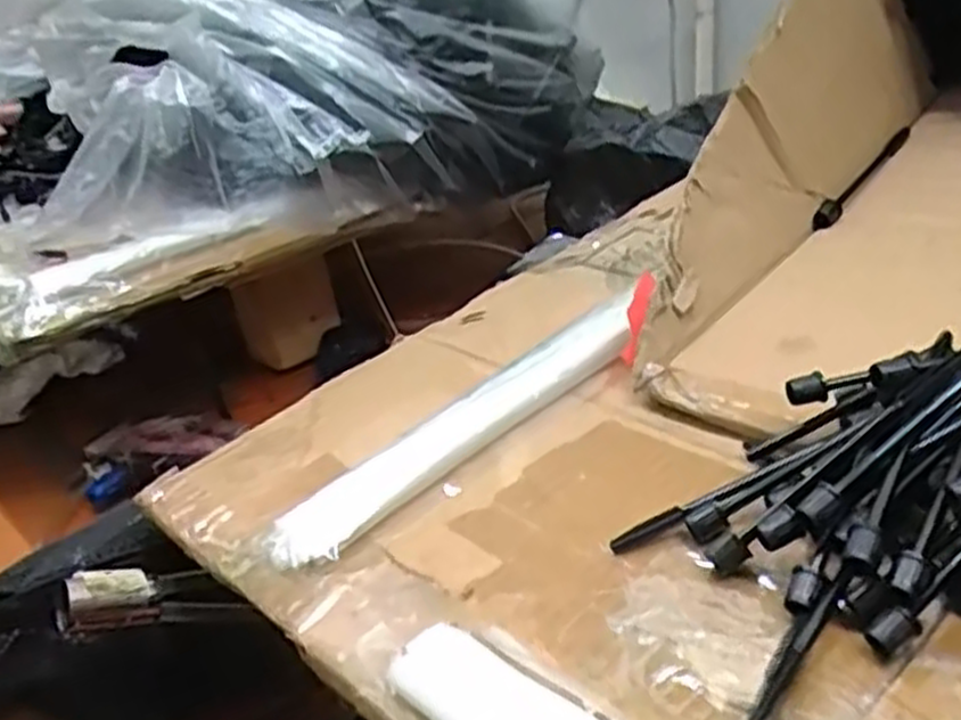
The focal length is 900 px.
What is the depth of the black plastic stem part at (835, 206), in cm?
47.0
